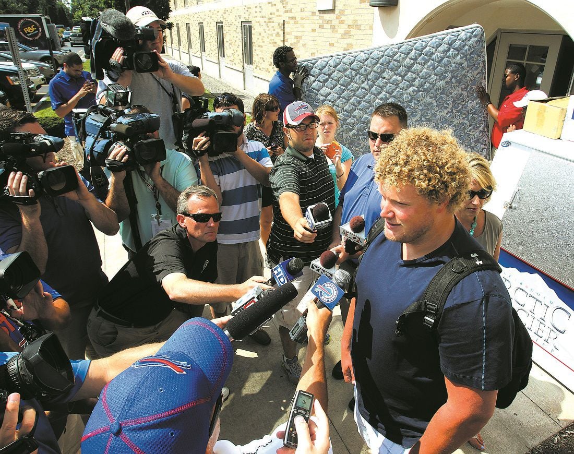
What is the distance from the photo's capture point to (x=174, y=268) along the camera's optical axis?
2.17m

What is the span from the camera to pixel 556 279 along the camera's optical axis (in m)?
2.73

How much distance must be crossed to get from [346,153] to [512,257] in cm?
176

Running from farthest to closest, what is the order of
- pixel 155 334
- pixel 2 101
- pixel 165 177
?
pixel 2 101, pixel 165 177, pixel 155 334

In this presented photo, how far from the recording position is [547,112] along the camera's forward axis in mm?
3000

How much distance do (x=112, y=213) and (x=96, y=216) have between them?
0.12 m

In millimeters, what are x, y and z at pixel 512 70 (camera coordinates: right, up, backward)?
(3176, 2199, -5324)

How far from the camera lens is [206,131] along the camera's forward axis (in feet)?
9.48

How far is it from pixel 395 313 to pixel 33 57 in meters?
22.9

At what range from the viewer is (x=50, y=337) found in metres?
1.41

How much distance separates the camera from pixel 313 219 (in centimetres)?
212

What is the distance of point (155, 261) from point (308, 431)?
1427mm

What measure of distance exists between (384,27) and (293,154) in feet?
19.5

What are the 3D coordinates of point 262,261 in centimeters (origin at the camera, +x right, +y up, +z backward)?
(-23, -32, -354)

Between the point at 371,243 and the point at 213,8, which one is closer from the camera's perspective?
the point at 371,243

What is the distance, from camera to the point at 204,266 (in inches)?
99.2

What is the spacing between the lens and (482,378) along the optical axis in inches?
52.0

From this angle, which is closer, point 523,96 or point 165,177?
point 165,177

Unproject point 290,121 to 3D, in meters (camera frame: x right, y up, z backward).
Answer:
(0.02, 0.76, -2.73)

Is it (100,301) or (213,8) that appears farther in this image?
(213,8)

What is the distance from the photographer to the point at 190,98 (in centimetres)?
389

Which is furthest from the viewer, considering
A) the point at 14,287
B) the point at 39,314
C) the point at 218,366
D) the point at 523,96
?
the point at 523,96

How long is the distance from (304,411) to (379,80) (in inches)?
178
